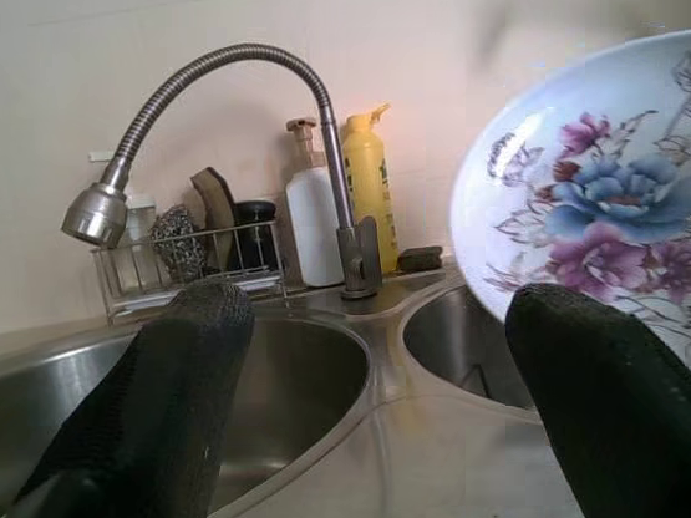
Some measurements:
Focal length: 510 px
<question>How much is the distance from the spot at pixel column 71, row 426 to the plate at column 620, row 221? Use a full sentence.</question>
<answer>From the spot at pixel column 71, row 426 to the plate at column 620, row 221 it is 259 millimeters.</answer>
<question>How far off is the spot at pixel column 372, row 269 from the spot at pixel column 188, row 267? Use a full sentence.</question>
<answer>The distance from the spot at pixel column 188, row 267 to the spot at pixel column 372, row 269 is 217 millimeters.</answer>
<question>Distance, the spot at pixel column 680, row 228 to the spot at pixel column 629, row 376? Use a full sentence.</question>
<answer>Between the spot at pixel column 680, row 228 and the spot at pixel column 629, row 376, the distance is 211 millimeters.</answer>
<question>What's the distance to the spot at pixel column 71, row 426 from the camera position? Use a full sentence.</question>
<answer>In this image, the depth of the spot at pixel column 71, row 426 is roughly 62 millimeters.</answer>
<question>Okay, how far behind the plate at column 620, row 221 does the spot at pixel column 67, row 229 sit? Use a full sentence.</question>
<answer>Compared with the plate at column 620, row 221, the spot at pixel column 67, row 229 is farther from the lens by 109 millimeters.</answer>
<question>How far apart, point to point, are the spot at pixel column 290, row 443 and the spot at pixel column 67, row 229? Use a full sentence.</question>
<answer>Measured point to point, the spot at pixel column 290, row 443 and the spot at pixel column 67, row 229 are 301 millimeters apart.</answer>
